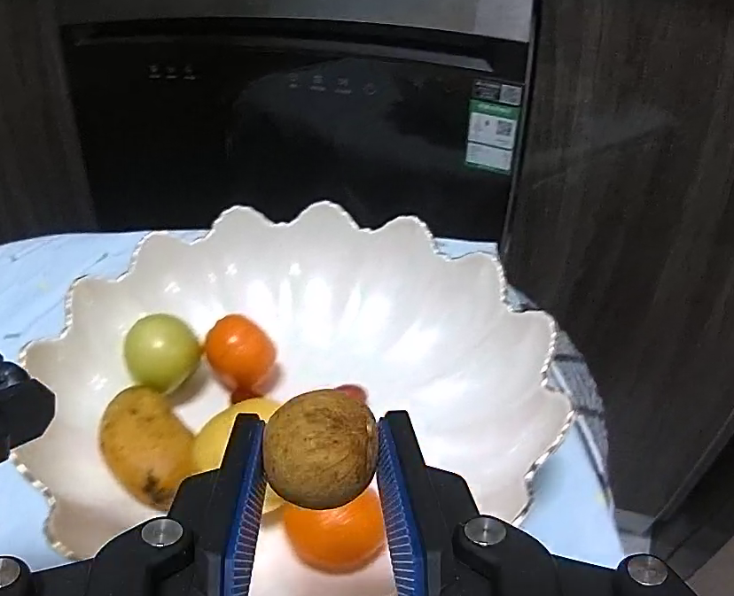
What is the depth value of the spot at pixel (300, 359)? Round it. Maybe 0.35 metres.
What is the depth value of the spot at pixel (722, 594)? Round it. Maybe 0.52 metres.
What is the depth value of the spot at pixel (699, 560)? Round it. Maybe 0.52 metres.
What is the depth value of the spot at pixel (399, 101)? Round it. Maybe 0.48 metres.
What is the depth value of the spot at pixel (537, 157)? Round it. Maybe 0.46 metres.
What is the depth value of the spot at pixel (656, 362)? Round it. Maybe 0.53 metres.
